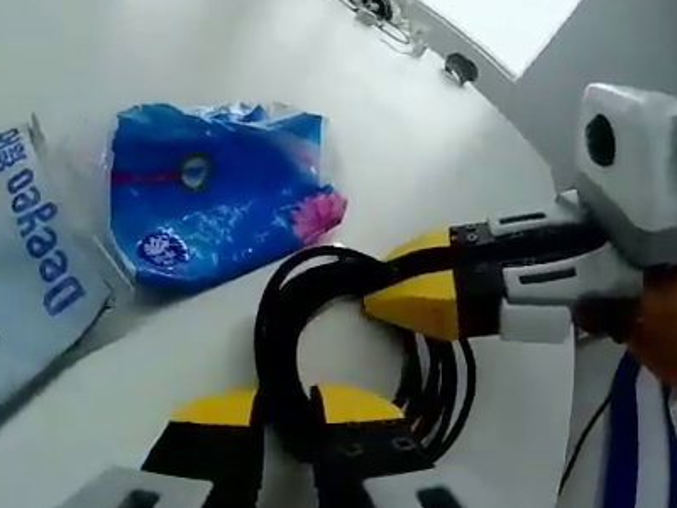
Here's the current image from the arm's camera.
Q: what is distance of the surface at <281, 227> to the camera
Use a full sentence.
A: In camera coordinates, the surface at <281, 227> has a depth of 17.8 centimeters.
Q: which is nearer, the surface at <432, 363> or the surface at <530, 149>
Use a full sentence.
A: Of the surface at <530, 149> and the surface at <432, 363>, the one nearer the lens is the surface at <432, 363>.
Q: which is deeper the surface at <462, 297> or the surface at <259, 97>
Use a full sentence.
A: Comparing the surface at <462, 297> with the surface at <259, 97>, the object at greater depth is the surface at <259, 97>.
Q: If I'm looking through this camera, how far away is the surface at <555, 149>? Use a full sentence.
A: The z-distance from the camera to the surface at <555, 149> is 159.4 centimeters.
Q: What depth does the camera see the surface at <163, 60> at? Use a full sentence.
A: In this image, the depth of the surface at <163, 60> is roughly 21.8 centimeters.
Q: The surface at <281, 227> is how far from the surface at <462, 297>? Use a full sentence.
A: Taking depth into account, the surface at <462, 297> and the surface at <281, 227> are 9.4 centimeters apart.
